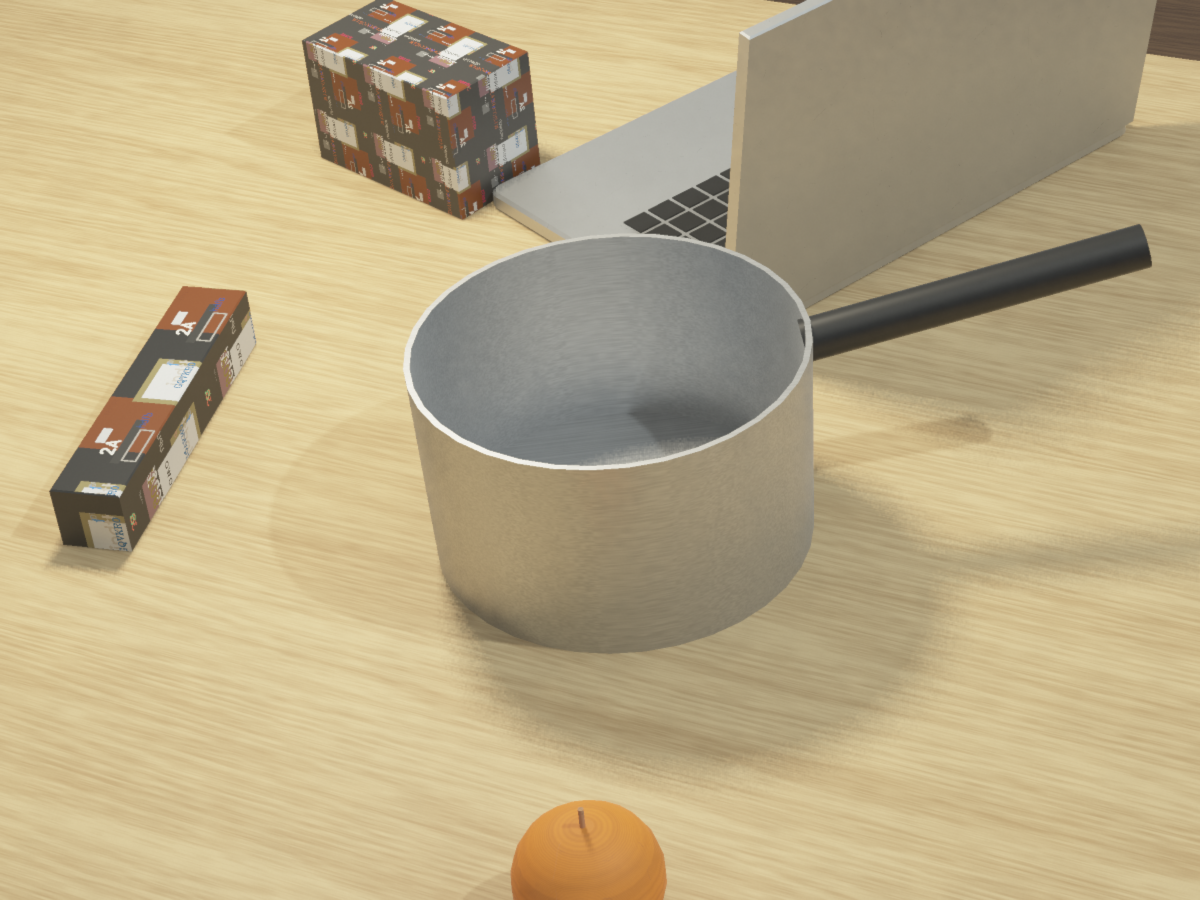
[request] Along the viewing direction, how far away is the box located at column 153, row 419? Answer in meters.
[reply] approximately 1.39 meters
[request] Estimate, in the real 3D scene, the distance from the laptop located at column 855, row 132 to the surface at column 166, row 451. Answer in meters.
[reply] approximately 0.41 meters
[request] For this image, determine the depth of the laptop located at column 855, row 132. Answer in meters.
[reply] approximately 1.42 meters
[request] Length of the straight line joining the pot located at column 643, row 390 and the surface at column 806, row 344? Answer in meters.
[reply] approximately 0.17 meters
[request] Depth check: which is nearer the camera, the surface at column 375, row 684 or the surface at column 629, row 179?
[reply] the surface at column 375, row 684
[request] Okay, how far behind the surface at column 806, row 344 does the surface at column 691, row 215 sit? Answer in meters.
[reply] approximately 0.29 meters
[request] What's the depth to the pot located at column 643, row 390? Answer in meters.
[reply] approximately 1.41 meters
